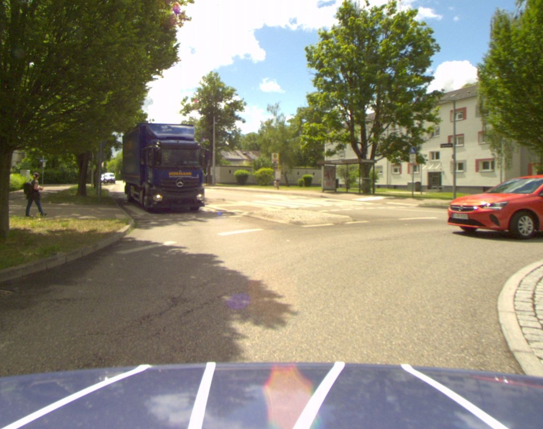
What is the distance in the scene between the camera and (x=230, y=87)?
164 feet

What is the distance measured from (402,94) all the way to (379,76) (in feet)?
6.90

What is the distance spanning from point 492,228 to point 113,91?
29.2 feet

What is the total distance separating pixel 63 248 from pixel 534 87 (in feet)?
58.1

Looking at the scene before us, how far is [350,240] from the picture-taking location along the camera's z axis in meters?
10.3

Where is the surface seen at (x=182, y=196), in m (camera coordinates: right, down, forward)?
(-3.81, -0.75, 15.37)

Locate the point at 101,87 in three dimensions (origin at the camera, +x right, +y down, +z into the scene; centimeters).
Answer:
(-289, -214, 586)

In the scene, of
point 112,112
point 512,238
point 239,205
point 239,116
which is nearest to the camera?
point 112,112

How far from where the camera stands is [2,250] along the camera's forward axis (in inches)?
271

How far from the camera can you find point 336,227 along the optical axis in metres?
13.0

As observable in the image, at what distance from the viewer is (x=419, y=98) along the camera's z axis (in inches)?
1146

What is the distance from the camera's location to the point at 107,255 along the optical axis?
7766 mm

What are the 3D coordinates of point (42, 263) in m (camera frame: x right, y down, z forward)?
(-4.07, 0.88, 6.29)

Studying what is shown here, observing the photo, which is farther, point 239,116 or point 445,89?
point 239,116

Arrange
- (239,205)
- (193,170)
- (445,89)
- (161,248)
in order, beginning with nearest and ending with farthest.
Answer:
(161,248), (193,170), (239,205), (445,89)

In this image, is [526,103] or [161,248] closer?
[161,248]

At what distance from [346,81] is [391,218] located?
59.8ft

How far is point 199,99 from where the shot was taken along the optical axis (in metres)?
49.3

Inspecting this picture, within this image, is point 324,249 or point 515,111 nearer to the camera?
point 324,249

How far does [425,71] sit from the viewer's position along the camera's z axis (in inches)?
1151

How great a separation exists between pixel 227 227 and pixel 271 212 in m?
5.24

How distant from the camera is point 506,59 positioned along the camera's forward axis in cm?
1585

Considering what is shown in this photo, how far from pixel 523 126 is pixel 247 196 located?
16.6 m
